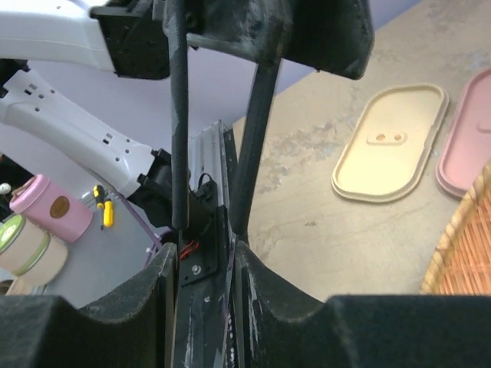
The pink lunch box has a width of 9.8 cm.
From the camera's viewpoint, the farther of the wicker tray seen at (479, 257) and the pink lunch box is the pink lunch box.
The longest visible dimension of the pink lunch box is 17.7 cm.
